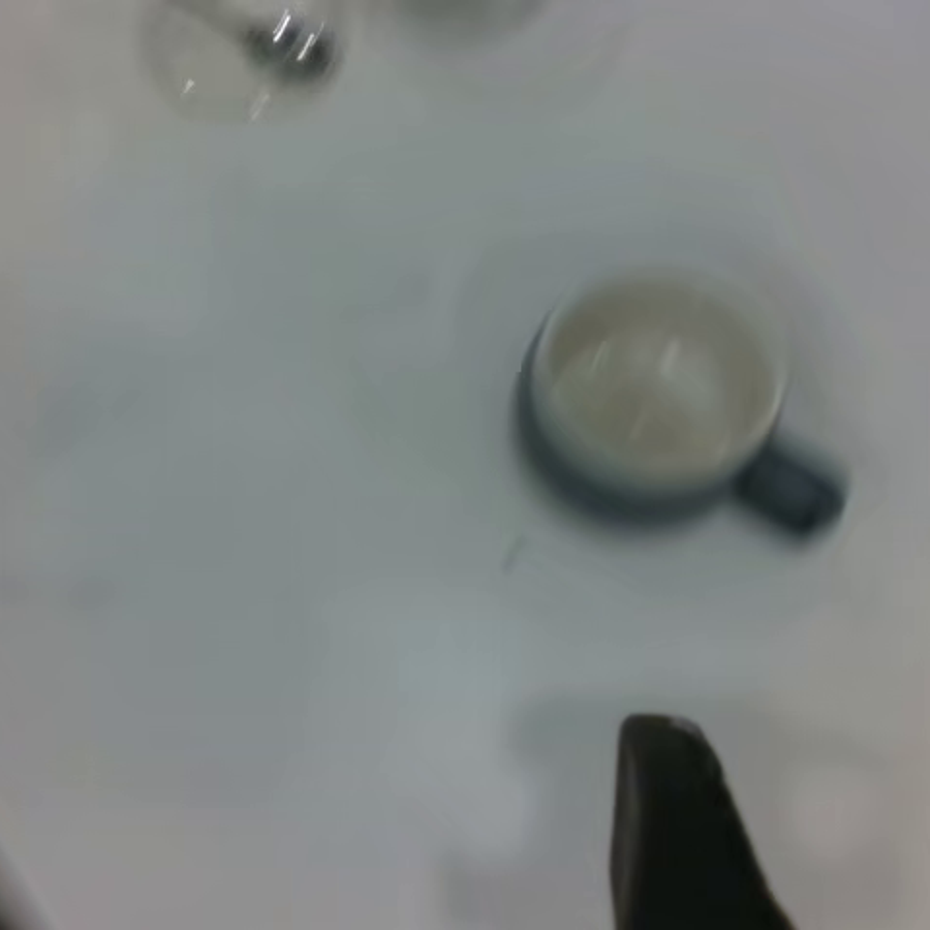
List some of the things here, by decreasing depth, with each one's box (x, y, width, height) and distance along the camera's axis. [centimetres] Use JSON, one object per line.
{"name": "clear glass cup", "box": [143, 0, 202, 122], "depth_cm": 50.5}
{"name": "metal spoon", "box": [178, 0, 159, 83], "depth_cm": 50.1}
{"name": "gray ceramic mug", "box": [519, 269, 326, 268], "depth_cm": 38.1}

